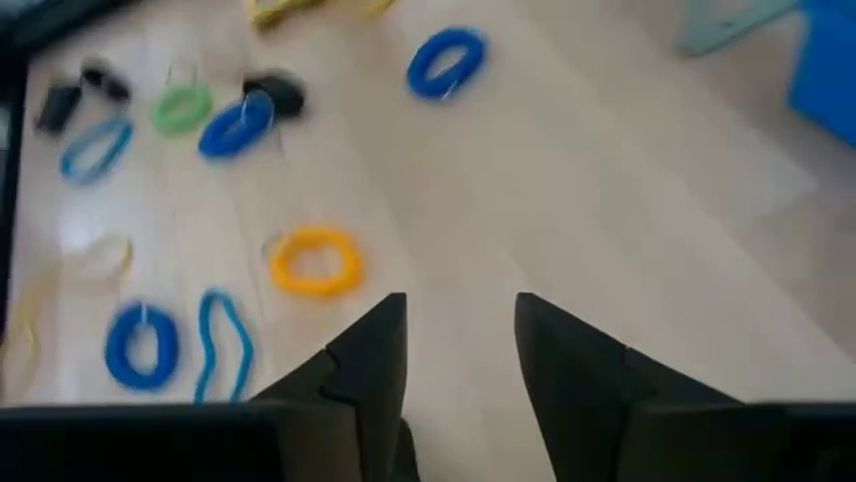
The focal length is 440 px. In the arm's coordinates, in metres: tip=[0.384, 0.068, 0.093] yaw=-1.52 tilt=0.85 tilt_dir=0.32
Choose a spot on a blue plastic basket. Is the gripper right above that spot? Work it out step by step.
Blue plastic basket: at (824, 75)
Going straight down, the gripper lands at: (515, 376)
Error right in the picture ≈ 0.148 m
Error up in the picture ≈ 0.118 m
Picture right, in the arm's axes = (cos(yaw), sin(yaw)) = (cos(-1.52), sin(-1.52)) = (0.051, -0.999)
Picture up, in the arm's axes = (-sin(yaw), cos(yaw)) = (0.999, 0.051)
Move = error right * picture right + error up * picture up = 0.148 * (0.051, -0.999) + 0.118 * (0.999, 0.051) = (0.125, -0.142) m
Goal = tip + move = (0.384, 0.068) + (0.125, -0.142) = (0.509, -0.074) m
Distance to move = sqrt(0.125^2 + (-0.142)^2) = 0.189 m
Lined up (within 0.02 m)? 0.189 >= 0.02, so no
